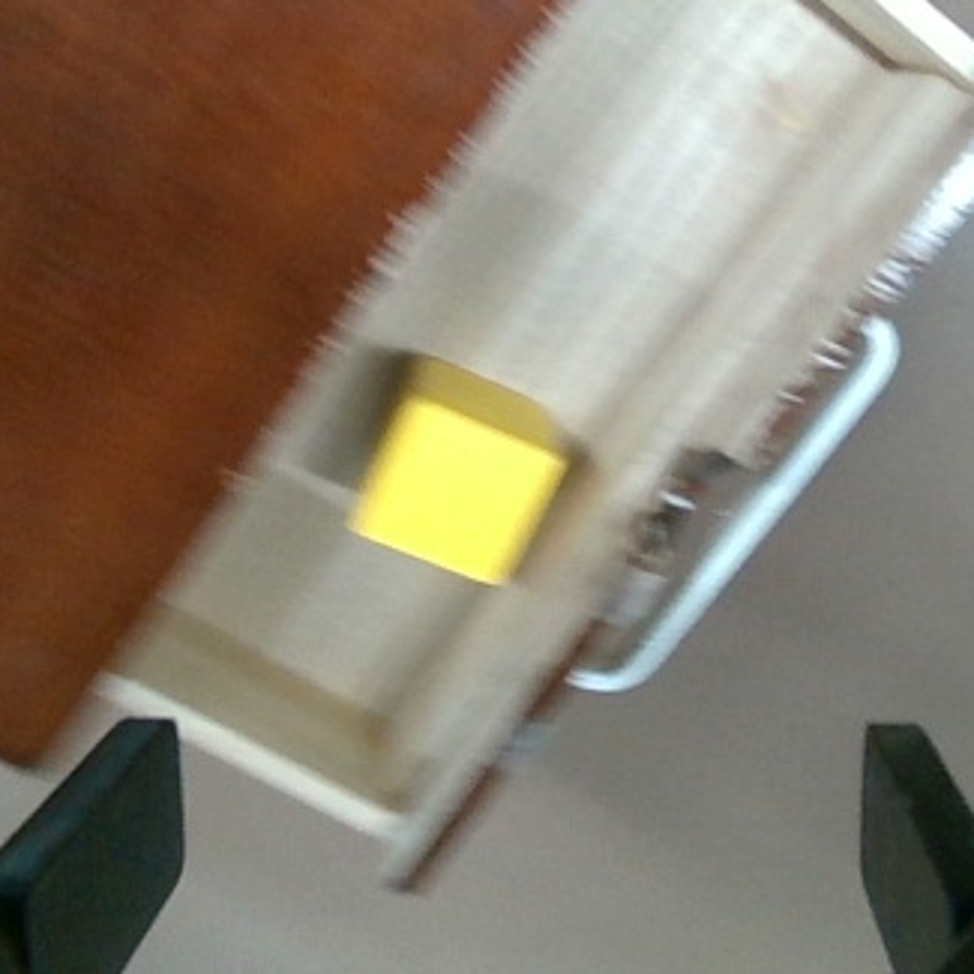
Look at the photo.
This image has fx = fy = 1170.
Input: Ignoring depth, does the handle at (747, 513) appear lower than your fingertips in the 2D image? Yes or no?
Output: no
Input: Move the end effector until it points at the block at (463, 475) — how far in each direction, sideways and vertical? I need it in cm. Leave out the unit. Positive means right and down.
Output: [-3.1, -0.5]
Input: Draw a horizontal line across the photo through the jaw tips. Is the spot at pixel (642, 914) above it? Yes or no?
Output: no
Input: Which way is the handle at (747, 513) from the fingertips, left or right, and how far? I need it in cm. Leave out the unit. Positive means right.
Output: +5.8
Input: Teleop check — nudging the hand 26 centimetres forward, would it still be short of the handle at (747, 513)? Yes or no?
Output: no
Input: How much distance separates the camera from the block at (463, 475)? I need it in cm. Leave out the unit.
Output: 36.1
